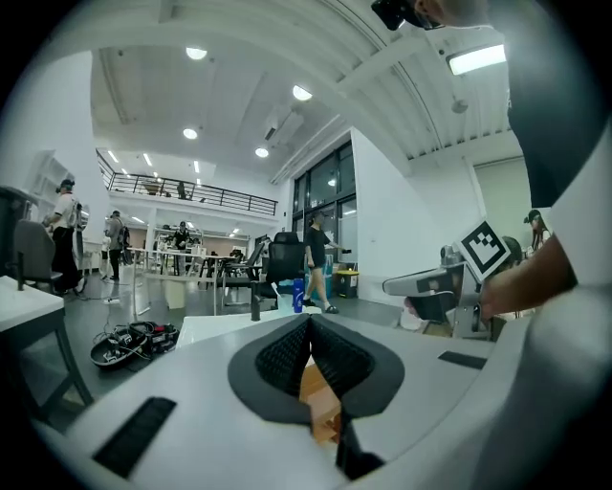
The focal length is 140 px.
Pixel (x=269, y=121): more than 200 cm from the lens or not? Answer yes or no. Yes
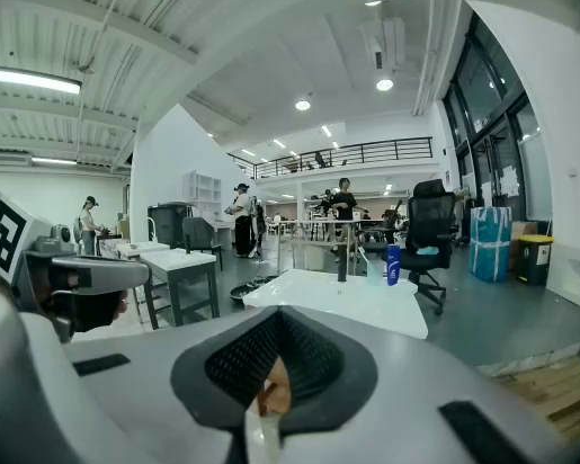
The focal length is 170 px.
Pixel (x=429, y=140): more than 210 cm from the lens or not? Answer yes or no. Yes
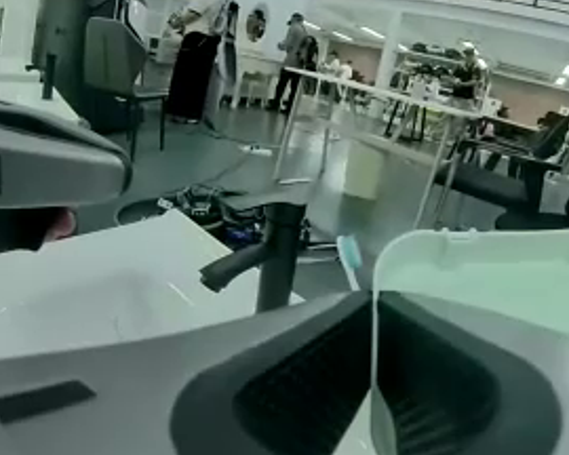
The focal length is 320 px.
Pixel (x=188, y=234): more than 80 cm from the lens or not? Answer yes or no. No
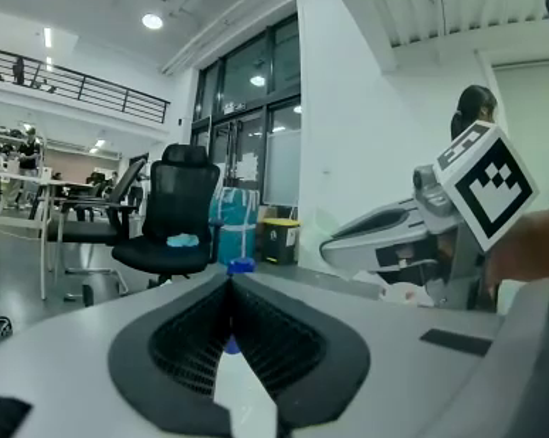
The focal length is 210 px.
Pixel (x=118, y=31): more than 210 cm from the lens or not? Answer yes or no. Yes
